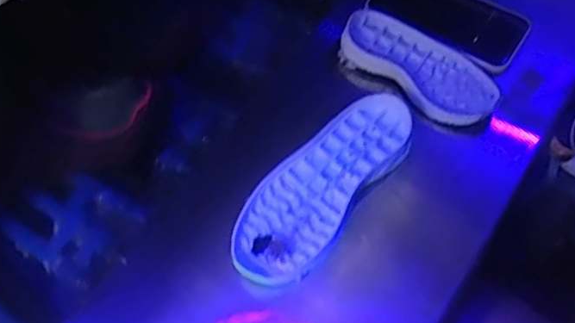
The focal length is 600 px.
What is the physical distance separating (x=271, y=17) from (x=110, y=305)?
14.34 inches

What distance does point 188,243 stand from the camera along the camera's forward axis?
1.890 feet

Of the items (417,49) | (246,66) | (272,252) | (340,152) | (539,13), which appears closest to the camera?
(272,252)

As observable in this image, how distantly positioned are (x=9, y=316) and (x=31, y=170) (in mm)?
150

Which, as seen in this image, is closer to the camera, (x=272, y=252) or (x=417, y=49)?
(x=272, y=252)

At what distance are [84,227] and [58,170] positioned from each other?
0.074 metres

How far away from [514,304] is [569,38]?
93.7 cm

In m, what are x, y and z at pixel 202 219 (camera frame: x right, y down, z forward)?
(-0.083, 0.056, 0.587)

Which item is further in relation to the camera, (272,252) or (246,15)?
(246,15)

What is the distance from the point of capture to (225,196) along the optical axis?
23.58 inches

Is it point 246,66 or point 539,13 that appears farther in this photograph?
point 539,13

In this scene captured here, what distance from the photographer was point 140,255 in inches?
22.10

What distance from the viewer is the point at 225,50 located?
684mm

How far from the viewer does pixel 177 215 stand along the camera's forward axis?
1.901ft

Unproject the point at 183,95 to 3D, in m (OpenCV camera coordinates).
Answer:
(-0.114, -0.073, 0.658)

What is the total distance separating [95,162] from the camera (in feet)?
1.891

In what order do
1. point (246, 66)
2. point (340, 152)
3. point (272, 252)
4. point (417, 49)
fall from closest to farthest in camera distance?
point (272, 252)
point (340, 152)
point (417, 49)
point (246, 66)

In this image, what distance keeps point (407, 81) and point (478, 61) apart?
0.073 m

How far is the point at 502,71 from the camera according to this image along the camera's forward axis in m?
0.576

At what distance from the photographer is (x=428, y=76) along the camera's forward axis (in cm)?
58.0

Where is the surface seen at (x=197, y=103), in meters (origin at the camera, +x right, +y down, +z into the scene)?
(-0.097, -0.062, 0.647)

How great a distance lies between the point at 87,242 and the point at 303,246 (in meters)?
0.207

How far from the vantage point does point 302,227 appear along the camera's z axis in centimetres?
50.2
